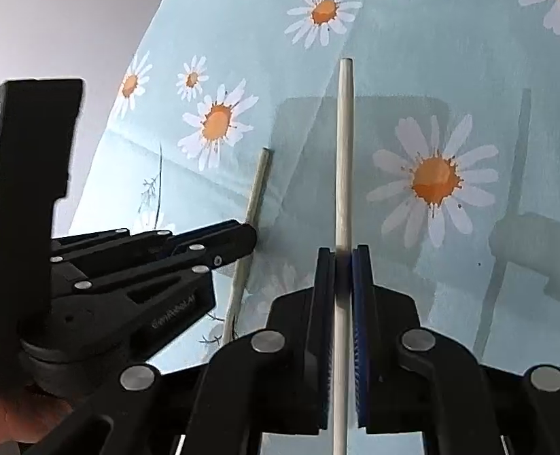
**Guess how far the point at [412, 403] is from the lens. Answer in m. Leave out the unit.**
0.069

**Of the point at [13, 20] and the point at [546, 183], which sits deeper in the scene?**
point at [13, 20]

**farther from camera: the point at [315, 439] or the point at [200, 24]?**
point at [200, 24]

